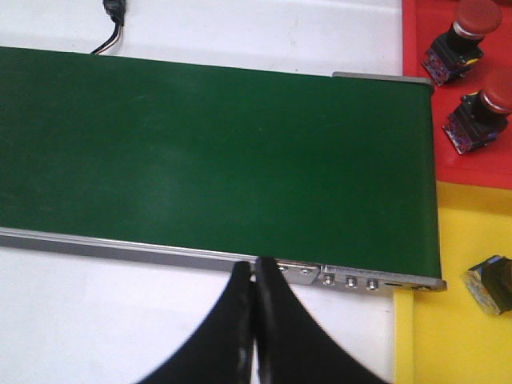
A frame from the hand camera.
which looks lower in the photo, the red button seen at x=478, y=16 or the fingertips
the fingertips
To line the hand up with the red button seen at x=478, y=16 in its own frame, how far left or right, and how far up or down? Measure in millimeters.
180 mm right, 84 mm up
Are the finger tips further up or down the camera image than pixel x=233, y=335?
up
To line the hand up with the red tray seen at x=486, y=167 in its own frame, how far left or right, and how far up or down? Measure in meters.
0.202 m right, 0.041 m down
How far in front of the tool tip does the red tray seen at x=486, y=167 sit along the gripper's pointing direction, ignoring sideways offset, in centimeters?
23.9 cm
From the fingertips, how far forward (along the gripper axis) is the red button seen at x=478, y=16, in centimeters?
25.7 cm
